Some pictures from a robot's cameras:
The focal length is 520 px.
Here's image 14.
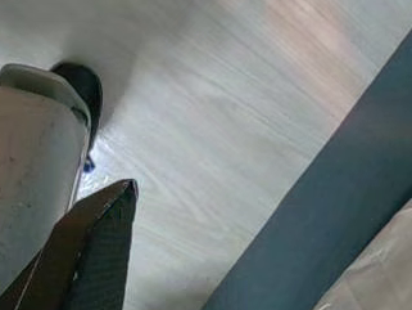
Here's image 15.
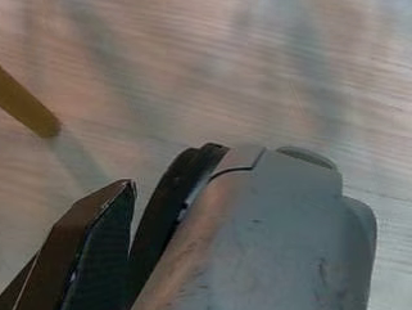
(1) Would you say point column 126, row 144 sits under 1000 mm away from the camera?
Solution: Yes
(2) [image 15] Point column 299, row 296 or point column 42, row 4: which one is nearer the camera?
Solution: point column 299, row 296
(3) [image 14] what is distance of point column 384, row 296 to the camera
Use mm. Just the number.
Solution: 451
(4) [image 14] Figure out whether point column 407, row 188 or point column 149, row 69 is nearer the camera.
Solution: point column 407, row 188
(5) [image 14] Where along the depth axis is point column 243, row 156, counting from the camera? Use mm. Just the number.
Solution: 721
